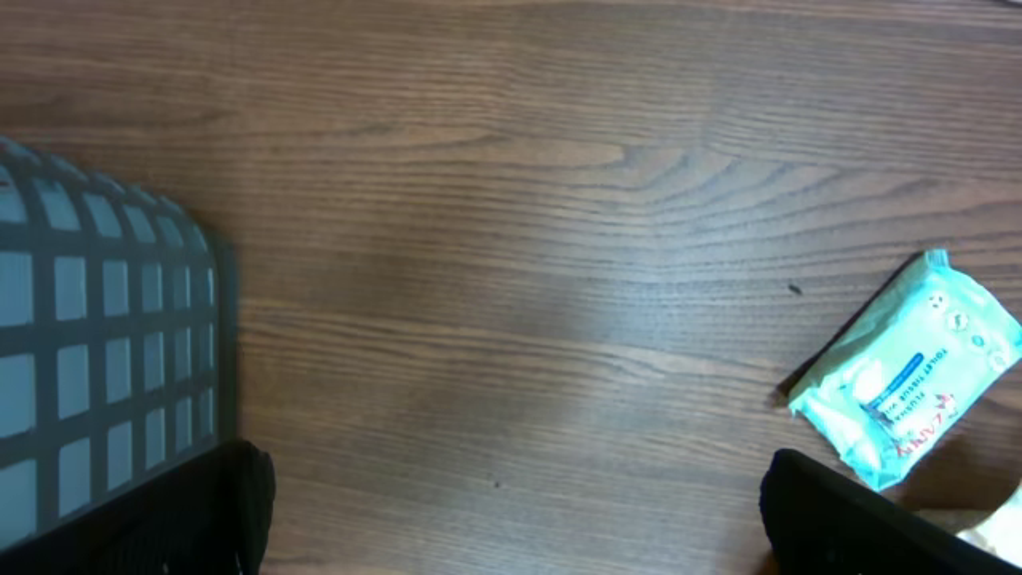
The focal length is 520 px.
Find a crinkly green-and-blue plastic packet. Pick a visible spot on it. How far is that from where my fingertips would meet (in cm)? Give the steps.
Where the fingertips would meet: pixel (507, 472), depth ≈ 9.5 cm
Crinkly green-and-blue plastic packet: pixel (891, 384), depth ≈ 28.4 cm
Forward = object depth − fingertip depth = 28.4 − 9.5 = 18.9 cm
Right of the fingertips ≈ 21.0 cm
Down from the fingertips ≈ 1.9 cm
Distance = √(forward² + right² + down²) = √(18.9² + 21.0² + 1.9²) = 28.3 cm
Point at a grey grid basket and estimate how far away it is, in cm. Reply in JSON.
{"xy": [112, 408], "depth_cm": 20.7}
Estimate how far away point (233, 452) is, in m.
0.088
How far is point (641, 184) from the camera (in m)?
0.320
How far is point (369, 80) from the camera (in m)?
0.333
